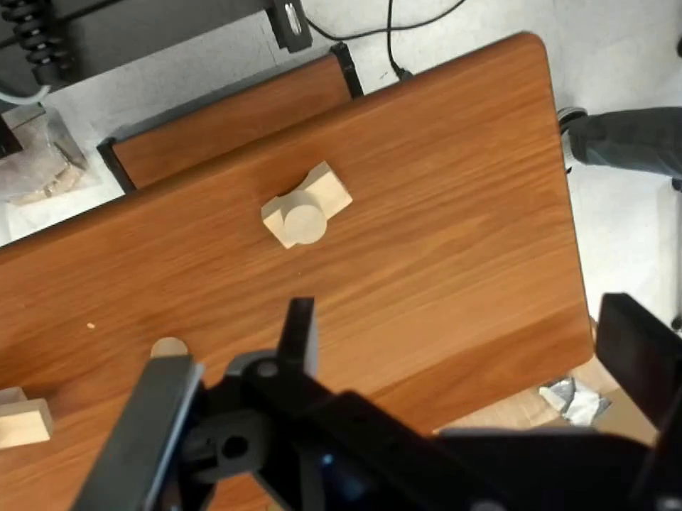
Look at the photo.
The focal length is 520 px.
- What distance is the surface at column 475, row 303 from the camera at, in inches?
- 18.4 in.
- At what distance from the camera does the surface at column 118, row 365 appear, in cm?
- 43.8 cm.
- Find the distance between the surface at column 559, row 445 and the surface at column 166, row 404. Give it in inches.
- 2.8 in.
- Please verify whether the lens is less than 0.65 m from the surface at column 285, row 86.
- No.
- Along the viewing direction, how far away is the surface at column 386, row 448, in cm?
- 8.1 cm.
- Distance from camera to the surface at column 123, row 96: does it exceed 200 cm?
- No.
